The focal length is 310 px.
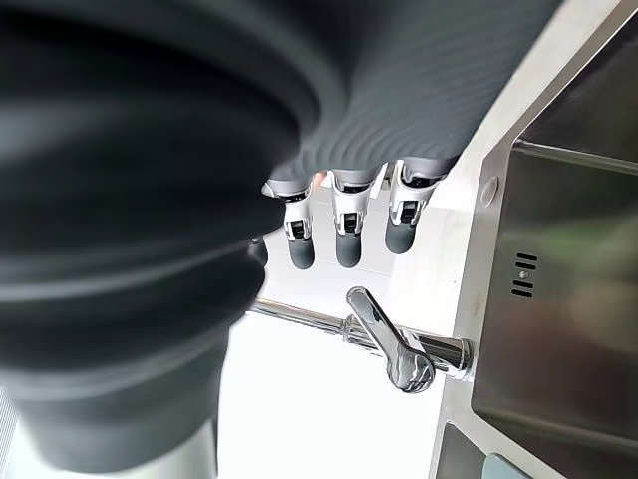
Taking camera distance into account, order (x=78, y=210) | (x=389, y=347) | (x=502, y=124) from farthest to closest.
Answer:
(x=502, y=124)
(x=389, y=347)
(x=78, y=210)

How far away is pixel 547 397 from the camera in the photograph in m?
0.29

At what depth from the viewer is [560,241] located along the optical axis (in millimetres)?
308

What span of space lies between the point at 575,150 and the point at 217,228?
39.6cm

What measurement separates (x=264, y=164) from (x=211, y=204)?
0.02 m

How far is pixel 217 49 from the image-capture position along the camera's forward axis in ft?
0.17

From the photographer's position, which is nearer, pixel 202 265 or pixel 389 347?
pixel 202 265

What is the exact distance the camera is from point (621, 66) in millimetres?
236

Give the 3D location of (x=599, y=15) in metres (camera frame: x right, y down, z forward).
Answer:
(0.257, -0.209, 0.265)

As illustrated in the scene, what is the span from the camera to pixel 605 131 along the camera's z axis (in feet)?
0.94

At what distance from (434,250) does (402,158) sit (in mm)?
514

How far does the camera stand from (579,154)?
0.32m

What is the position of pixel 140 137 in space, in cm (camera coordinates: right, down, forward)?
(-2.8, -2.0, 5.3)

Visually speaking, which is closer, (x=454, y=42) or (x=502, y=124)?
(x=454, y=42)

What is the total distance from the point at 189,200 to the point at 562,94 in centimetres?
35.9

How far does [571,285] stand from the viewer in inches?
11.84

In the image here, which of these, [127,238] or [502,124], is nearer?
[127,238]

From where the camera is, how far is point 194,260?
0.209 feet

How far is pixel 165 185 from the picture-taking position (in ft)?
0.19

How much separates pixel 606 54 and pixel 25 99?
0.35m

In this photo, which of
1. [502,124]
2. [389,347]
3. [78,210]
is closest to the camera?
[78,210]

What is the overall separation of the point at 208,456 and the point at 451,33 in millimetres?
118

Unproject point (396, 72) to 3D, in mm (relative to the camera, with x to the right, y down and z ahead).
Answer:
(20, -41, 70)
